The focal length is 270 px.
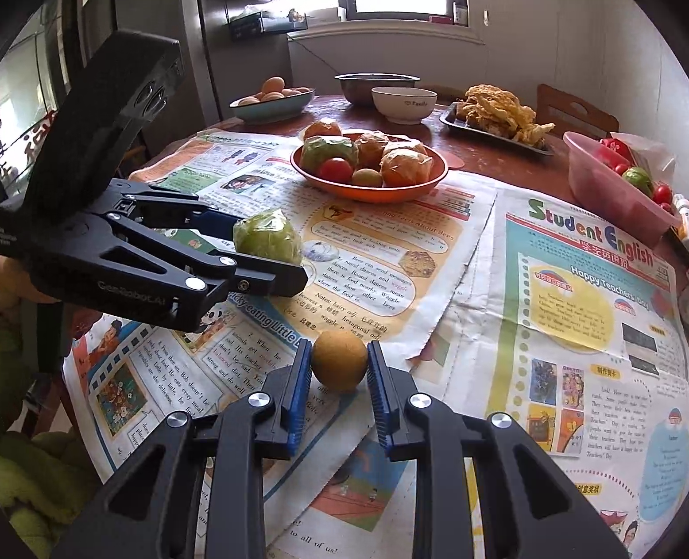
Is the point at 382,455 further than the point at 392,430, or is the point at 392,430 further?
the point at 382,455

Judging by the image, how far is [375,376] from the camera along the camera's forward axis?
9.5 cm

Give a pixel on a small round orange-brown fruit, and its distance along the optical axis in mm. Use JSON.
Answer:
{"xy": [340, 361], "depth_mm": 107}

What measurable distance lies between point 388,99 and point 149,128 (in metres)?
1.096

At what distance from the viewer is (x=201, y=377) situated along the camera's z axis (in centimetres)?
12.7

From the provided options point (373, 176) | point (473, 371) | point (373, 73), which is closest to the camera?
point (473, 371)

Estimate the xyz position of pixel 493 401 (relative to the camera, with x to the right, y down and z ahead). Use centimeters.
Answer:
(7.5, 6.0, 11.1)

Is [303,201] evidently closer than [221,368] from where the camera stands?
No

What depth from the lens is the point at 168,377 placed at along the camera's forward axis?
12.5 cm

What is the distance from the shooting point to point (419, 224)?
0.671 feet

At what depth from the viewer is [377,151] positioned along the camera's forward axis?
254 millimetres

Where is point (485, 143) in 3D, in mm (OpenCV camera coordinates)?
(225, -217, 351)

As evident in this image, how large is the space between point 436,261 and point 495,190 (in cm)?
13.7

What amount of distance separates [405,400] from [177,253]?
10.3cm

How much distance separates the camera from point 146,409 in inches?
4.34

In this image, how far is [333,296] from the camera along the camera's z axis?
0.530 ft

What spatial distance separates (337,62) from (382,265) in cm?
131.1

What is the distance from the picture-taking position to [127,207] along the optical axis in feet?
0.370
